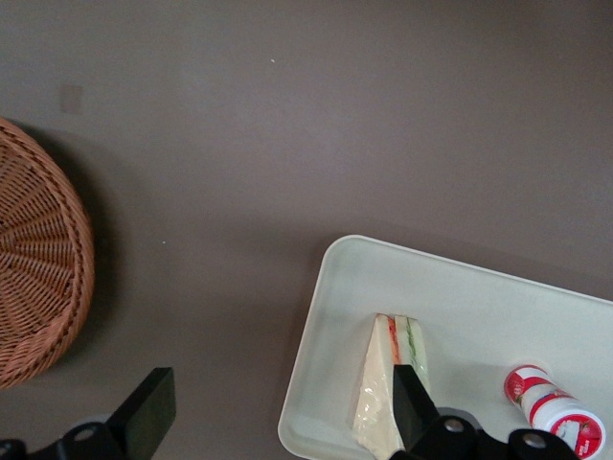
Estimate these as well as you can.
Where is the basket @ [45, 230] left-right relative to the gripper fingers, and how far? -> I'd say 26.8 centimeters left.
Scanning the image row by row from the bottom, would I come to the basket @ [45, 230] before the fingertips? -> No.
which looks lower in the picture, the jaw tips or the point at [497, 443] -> The point at [497, 443] is lower in the picture.
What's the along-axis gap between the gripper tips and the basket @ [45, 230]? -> The basket @ [45, 230] is 23.7 centimeters ahead.
